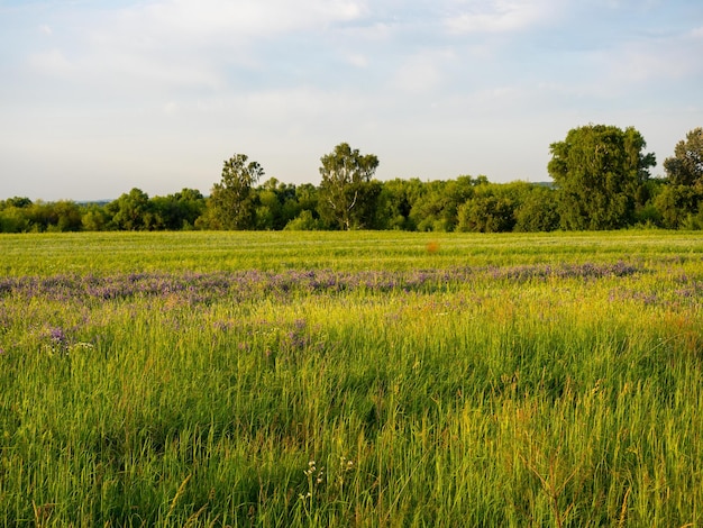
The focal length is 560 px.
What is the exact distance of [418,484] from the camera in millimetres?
2926

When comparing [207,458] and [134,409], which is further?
[134,409]

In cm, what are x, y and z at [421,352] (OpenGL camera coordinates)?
(70, -87, -557)

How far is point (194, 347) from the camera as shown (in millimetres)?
5586

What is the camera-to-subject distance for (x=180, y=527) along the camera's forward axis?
240 centimetres

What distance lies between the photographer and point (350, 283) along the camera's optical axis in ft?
41.3

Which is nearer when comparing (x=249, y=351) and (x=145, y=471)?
(x=145, y=471)

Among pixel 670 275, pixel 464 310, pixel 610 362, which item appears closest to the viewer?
pixel 610 362

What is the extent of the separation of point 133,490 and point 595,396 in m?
3.43

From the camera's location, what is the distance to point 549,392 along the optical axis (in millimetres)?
4777

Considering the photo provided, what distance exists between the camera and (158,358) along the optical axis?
522cm

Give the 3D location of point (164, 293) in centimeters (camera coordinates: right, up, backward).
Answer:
(-366, -58, -1099)

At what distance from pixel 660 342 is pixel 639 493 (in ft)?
12.4

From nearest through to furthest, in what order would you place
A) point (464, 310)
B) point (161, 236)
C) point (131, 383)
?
point (131, 383) < point (464, 310) < point (161, 236)

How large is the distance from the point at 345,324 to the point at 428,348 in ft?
4.57

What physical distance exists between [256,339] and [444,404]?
7.71 feet

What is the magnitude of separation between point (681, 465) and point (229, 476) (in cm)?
245

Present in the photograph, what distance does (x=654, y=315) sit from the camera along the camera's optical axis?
724 cm

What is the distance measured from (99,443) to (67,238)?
41749mm

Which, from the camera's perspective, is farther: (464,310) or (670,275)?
(670,275)

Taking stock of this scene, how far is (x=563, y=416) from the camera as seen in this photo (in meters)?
3.91

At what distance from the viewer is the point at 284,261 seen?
1869 cm

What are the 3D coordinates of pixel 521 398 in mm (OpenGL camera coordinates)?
(1391, -1097, -4590)
